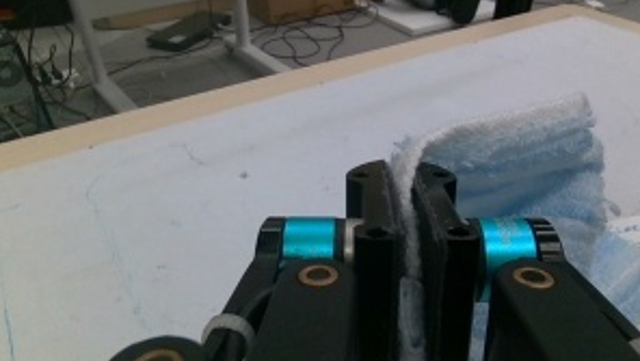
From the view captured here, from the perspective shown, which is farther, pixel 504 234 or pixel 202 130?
pixel 202 130

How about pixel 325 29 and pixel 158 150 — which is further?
pixel 325 29

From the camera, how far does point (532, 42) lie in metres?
0.513

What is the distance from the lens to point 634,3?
2.676 m

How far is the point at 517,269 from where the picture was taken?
0.072m

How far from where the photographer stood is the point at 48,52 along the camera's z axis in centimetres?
205.7

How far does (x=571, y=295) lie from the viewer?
0.065m

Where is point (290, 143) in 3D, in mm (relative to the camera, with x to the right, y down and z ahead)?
(-21, -28, 356)

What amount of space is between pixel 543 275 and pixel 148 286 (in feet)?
0.728

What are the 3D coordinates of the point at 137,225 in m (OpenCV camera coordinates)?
(-0.109, 0.027, 0.288)

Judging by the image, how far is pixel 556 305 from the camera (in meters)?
0.063

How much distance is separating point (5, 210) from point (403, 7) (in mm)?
2385

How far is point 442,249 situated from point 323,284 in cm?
2.3

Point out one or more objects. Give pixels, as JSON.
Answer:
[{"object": "towel", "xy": [528, 152]}]

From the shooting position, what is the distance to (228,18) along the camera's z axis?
2249 millimetres

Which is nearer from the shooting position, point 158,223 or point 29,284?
point 29,284

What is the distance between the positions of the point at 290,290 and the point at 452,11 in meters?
2.404

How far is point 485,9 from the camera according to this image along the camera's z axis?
7.534 feet
